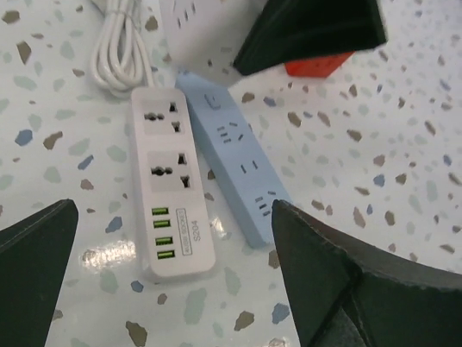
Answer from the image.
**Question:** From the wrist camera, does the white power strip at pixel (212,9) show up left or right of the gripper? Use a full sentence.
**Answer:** The white power strip at pixel (212,9) is positioned to the gripper's right.

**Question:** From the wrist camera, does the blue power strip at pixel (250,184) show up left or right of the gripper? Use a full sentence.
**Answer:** The blue power strip at pixel (250,184) is positioned to the gripper's right.

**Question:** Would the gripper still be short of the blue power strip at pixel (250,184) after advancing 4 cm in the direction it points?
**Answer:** Yep.

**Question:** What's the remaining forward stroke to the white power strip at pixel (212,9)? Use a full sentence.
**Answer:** The forward distance from the fingertips along the approach axis to the white power strip at pixel (212,9) is 4 in.

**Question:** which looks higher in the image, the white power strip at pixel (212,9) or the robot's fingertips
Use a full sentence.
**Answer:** The white power strip at pixel (212,9) is higher in the image.

